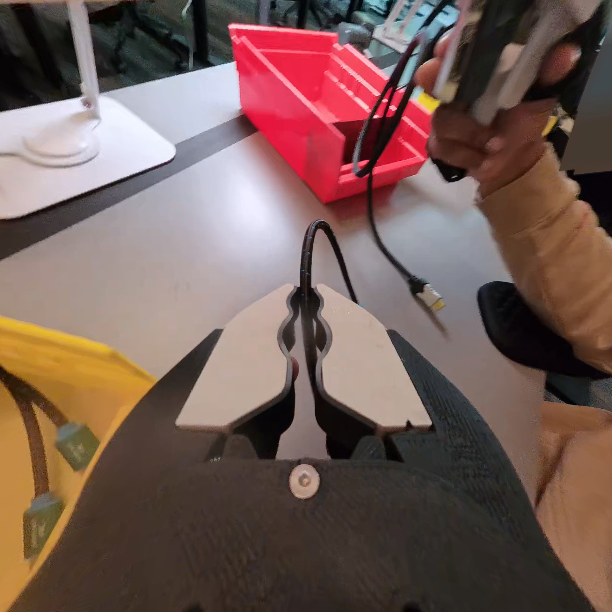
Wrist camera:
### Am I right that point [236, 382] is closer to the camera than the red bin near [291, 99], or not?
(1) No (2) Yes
2

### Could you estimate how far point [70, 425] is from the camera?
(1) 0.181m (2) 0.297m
1

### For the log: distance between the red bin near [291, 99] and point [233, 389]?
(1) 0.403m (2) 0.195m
1

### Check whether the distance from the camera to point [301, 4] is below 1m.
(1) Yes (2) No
2

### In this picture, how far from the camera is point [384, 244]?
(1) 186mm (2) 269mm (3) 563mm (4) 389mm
4

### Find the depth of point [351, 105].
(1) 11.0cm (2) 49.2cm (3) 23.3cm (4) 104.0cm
2

